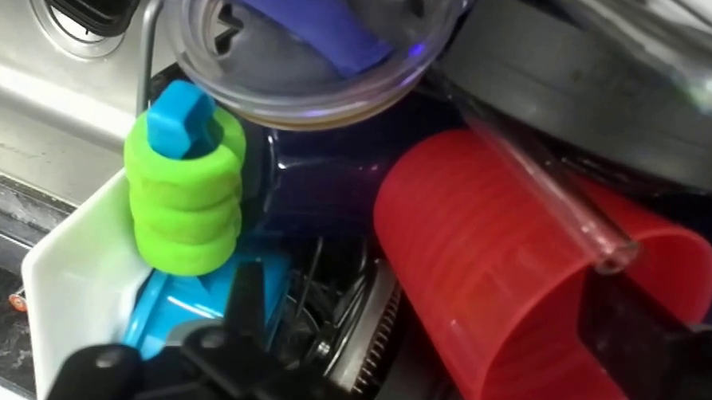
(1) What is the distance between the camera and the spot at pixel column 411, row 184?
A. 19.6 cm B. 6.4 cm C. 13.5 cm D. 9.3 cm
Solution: A
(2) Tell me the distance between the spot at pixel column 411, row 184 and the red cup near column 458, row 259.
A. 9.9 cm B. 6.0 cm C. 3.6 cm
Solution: C
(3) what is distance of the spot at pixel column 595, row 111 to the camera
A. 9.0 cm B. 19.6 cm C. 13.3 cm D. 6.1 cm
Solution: C
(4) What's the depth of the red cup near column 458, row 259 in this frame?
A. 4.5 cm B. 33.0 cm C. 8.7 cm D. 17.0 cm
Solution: D
